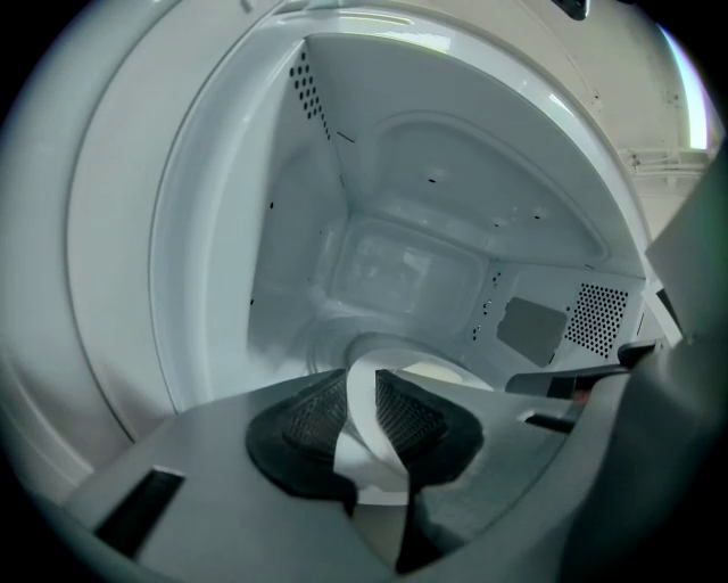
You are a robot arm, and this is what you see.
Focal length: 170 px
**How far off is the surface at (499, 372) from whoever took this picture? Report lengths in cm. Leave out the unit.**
20

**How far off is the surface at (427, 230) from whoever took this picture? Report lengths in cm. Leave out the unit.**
27

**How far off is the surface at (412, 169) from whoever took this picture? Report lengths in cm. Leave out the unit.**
14

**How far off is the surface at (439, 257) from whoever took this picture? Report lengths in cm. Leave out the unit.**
30

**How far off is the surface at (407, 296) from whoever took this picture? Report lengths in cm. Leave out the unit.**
31

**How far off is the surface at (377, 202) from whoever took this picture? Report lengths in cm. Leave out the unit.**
22

